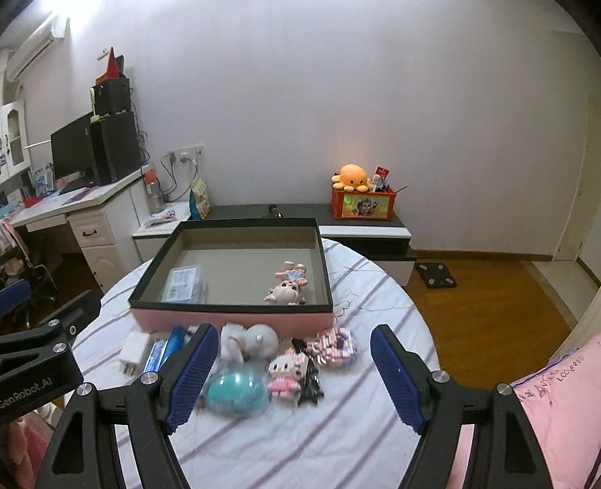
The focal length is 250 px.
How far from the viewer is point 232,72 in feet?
3.470

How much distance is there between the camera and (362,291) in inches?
14.90

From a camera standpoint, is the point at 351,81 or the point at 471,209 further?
the point at 471,209

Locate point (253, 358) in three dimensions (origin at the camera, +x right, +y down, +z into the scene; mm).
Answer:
(-55, 132, 264)

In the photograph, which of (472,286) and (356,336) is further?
(472,286)

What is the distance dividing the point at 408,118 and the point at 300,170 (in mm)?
717

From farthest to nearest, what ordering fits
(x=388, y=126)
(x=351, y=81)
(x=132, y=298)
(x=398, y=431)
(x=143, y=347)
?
(x=388, y=126), (x=351, y=81), (x=132, y=298), (x=143, y=347), (x=398, y=431)

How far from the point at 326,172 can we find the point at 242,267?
3.575ft

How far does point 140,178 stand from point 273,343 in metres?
1.352

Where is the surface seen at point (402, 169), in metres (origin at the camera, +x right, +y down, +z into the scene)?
(0.617, -0.462, 1.375)

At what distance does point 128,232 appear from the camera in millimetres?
1074

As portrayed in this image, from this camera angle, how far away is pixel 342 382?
24.8 centimetres

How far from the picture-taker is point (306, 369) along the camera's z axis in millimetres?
248

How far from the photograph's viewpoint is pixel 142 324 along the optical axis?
0.293 metres

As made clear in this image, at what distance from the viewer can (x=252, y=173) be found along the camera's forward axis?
1.371 metres

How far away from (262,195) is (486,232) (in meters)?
1.744

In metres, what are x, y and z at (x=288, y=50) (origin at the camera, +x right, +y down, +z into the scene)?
(-0.050, -1.024, 1.009)

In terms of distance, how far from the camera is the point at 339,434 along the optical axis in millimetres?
194

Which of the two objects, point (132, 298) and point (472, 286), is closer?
point (132, 298)

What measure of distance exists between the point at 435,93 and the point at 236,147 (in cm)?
121.3

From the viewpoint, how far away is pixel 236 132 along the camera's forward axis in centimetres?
124.0

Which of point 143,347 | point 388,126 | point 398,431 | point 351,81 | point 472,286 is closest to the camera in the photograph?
point 398,431

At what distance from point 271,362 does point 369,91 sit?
54.15 inches
